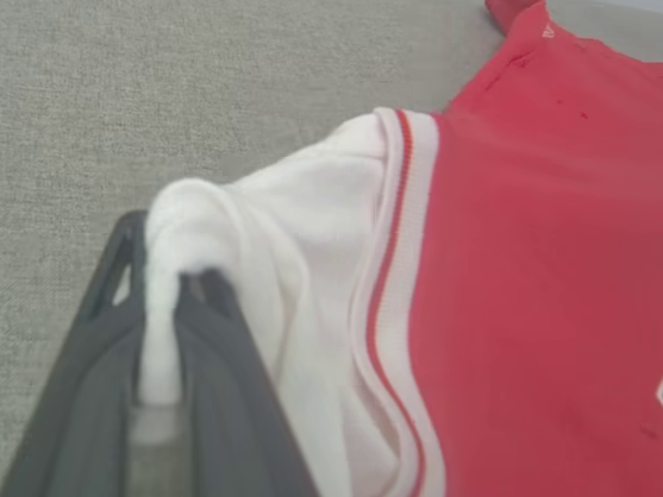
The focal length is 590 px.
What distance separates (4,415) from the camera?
0.422 feet

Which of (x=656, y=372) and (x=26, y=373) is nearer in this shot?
(x=26, y=373)

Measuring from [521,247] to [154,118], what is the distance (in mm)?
138

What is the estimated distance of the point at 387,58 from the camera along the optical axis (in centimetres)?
29.2

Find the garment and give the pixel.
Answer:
(613, 276)

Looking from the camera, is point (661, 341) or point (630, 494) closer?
point (630, 494)

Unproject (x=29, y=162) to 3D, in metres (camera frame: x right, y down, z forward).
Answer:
(-0.098, -0.028, 0.174)

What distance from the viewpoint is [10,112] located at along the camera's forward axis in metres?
0.184

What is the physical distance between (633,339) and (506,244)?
0.049 m

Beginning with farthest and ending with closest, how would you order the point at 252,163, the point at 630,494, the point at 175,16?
the point at 175,16
the point at 252,163
the point at 630,494

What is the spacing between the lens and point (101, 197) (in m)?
0.177

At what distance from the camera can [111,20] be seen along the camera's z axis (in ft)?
0.791

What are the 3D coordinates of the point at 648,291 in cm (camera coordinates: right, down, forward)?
(10.4, 1.3, 22.9)

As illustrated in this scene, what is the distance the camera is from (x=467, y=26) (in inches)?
13.63

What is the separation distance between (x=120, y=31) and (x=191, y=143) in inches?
3.04

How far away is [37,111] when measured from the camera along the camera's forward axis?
190 mm

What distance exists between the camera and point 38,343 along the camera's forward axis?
0.142 m

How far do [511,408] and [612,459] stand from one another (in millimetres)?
29
